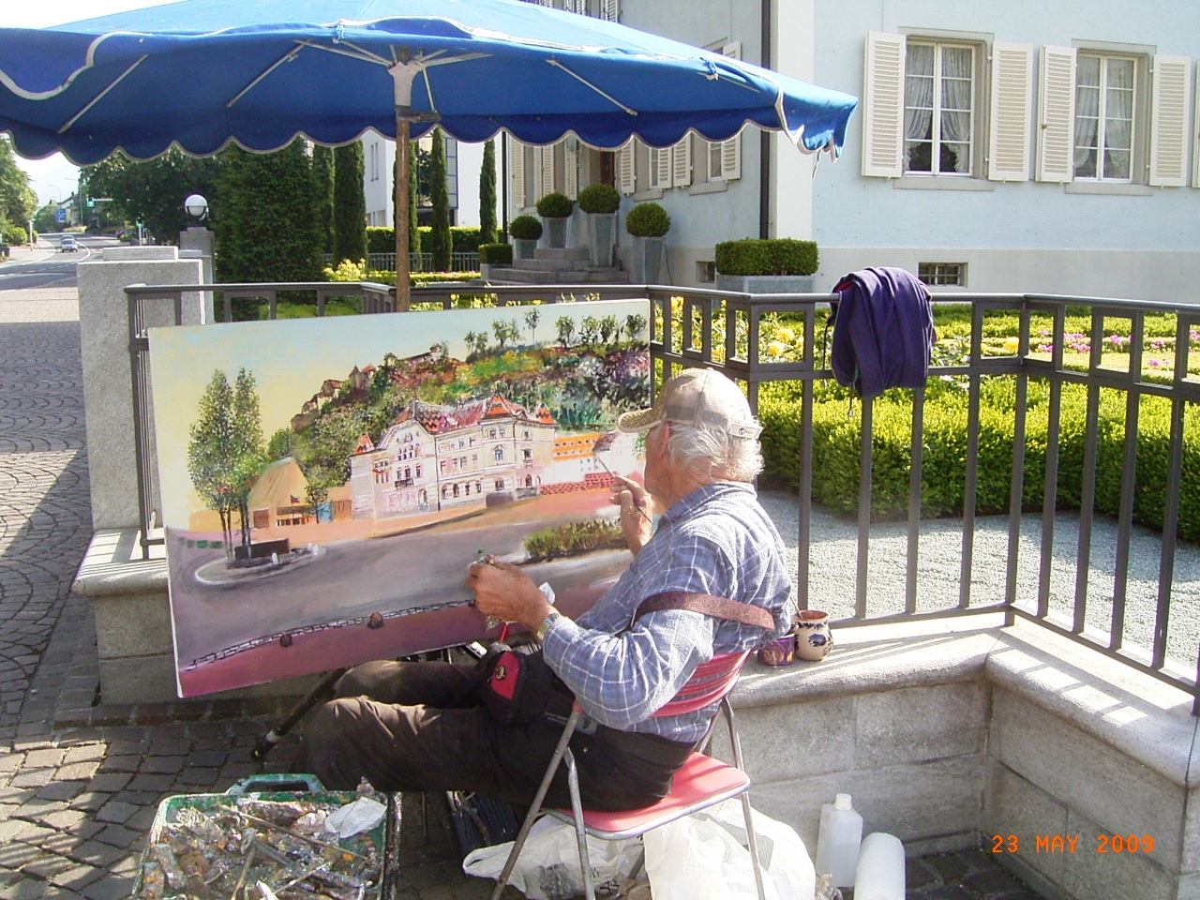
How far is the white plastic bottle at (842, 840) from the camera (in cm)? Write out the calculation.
Edges: (844, 793), (834, 887)
Actual span ~ 28.7 cm
Span in pixels = sqrt((844 - 834)**2 + (887 - 793)**2) = 95 px
Focal length ~ 1140 px
Distance from the camera = focal length * actual span / span in pixels = 1140 * 28.7 / 95 = 344.4 cm
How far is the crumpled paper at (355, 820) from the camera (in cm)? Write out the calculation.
Edges: (326, 831), (385, 805)
Actual span ~ 15.5 cm
Span in pixels = sqrt((385 - 326)**2 + (831 - 805)**2) = 64 px
Distance from the camera = focal length * actual span / span in pixels = 1140 * 15.5 / 64 = 276.1 cm
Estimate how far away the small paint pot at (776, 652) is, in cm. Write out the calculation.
Edges: (757, 651), (795, 651)
Actual span ~ 11.7 cm
Span in pixels = 795 - 757 = 38 px
Distance from the camera = focal length * actual span / span in pixels = 1140 * 11.7 / 38 = 351.0 cm
